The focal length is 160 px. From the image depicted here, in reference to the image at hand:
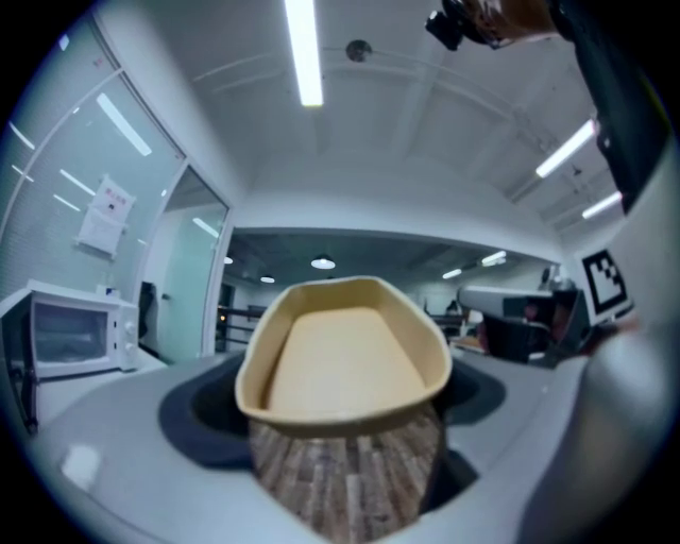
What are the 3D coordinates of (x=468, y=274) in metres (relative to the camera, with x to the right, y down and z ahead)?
(5.583, 0.119, 6.049)

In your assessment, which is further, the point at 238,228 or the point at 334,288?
the point at 238,228

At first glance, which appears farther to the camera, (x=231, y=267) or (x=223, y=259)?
(x=231, y=267)

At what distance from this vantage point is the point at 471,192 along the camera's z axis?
2363 mm

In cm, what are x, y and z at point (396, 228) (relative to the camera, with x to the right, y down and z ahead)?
(73.9, -58.1, 206.2)

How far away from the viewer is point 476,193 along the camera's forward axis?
7.788ft

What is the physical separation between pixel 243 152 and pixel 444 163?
3.516 metres

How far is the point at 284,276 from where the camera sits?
6.295 meters

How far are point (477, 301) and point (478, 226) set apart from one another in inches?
121.76

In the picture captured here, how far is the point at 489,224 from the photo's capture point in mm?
2220

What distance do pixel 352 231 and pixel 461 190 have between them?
7.483 feet

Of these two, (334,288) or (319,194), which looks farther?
(319,194)

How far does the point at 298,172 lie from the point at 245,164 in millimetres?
830

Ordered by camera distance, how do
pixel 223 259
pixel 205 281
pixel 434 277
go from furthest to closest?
pixel 434 277 → pixel 223 259 → pixel 205 281

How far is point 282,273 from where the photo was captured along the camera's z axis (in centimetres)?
631.5

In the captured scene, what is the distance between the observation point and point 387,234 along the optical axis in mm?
2104

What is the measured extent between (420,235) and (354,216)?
3.119ft

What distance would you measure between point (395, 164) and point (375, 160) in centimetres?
35.7

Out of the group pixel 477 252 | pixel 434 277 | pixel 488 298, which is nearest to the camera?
pixel 488 298

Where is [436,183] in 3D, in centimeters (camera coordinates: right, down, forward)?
(162.7, -153.7, 233.5)

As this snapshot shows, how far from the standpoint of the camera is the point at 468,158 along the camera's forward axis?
2.190 metres

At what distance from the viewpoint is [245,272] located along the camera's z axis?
4.562m

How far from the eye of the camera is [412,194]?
7.322 ft
